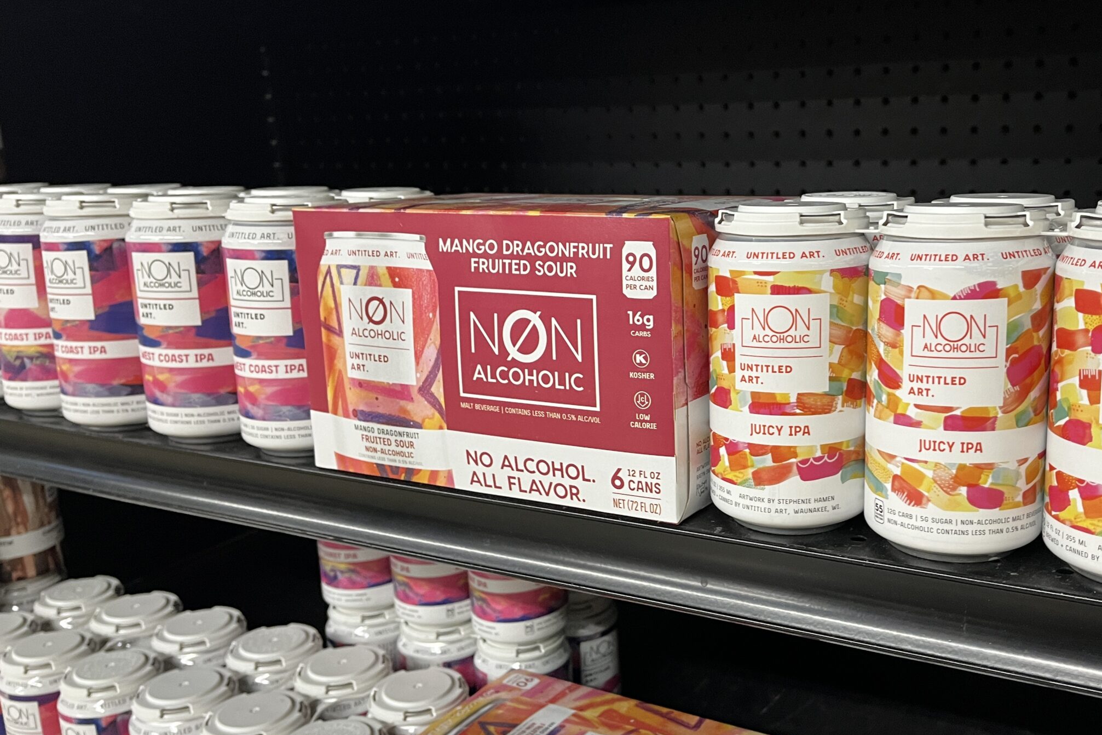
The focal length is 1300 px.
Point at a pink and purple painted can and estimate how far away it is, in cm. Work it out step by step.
Pixel: (269, 319)
Edge pixels: (264, 190), (275, 451)
Span in pixels = sqrt((275 - 264)^2 + (451 - 190)^2) = 261 px
True span: about 12.6 cm
Distance = focal length * true span / span in pixels = 1300 * 12.6 / 261 = 62.8 cm
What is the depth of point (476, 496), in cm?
58.0
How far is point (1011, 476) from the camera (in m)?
0.474
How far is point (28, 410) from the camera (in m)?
0.729
